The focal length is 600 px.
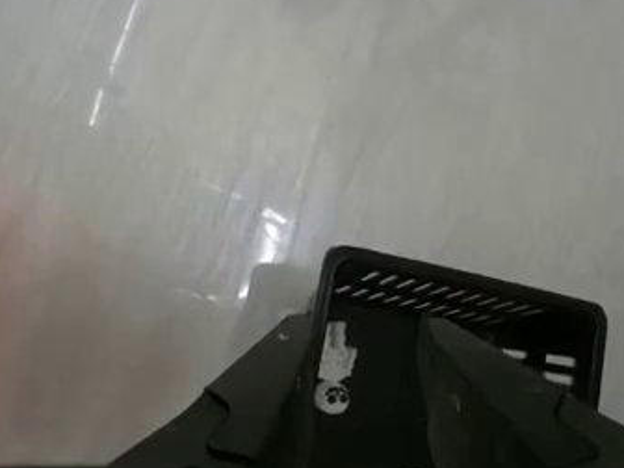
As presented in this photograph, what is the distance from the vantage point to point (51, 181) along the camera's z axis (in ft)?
0.711

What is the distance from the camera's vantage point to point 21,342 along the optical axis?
0.209 m

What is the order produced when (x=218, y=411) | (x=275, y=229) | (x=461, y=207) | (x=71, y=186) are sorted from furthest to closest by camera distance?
(x=461, y=207)
(x=275, y=229)
(x=71, y=186)
(x=218, y=411)

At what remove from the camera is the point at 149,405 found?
0.721 feet

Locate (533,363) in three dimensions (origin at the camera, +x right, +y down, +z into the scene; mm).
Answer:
(88, 51, 237)

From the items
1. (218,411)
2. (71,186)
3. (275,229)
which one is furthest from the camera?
(275,229)

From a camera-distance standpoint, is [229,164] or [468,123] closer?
[229,164]

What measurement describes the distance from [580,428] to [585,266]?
240mm

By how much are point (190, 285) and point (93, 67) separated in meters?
0.089

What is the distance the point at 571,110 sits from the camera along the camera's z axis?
290mm

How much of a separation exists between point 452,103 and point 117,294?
16.4 cm

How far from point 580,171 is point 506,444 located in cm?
25.0

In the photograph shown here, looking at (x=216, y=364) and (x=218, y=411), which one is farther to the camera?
(x=216, y=364)

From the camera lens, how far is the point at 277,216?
9.48 inches

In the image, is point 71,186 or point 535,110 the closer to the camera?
point 71,186

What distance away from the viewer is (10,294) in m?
0.209

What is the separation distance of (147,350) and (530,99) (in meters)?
0.204

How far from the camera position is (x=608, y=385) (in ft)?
0.924

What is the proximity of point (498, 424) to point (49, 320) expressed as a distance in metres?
0.183

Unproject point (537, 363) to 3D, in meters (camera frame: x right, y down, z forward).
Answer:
(0.089, 0.051, 0.235)

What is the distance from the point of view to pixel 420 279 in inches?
8.01

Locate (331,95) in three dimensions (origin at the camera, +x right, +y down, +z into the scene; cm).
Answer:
(0.8, -5.8, 25.3)

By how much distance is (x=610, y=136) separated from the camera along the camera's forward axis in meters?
0.296
